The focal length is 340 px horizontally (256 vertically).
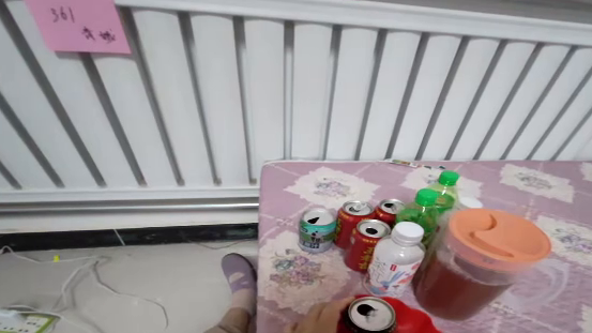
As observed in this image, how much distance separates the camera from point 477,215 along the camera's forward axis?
0.410 metres

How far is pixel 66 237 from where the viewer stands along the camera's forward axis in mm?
1217

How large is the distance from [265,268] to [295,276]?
0.056m

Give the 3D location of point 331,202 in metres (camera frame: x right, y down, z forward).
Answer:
(0.082, 0.108, 0.762)

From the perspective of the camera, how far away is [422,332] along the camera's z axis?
0.397 metres

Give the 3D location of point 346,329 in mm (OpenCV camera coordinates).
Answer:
(54, 235, 330)

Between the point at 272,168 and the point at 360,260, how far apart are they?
0.480 metres

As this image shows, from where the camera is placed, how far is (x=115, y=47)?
0.751 metres

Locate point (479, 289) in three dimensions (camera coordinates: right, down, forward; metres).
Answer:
(0.242, 0.212, 0.389)

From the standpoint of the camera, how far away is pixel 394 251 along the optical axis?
42.3cm

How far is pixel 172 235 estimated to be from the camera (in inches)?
49.08

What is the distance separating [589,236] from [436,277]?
19.28 inches

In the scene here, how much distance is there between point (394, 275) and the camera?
0.429 meters

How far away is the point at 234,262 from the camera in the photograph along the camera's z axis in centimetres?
101.4

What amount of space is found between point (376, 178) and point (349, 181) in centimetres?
8.6

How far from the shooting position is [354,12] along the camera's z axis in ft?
2.324
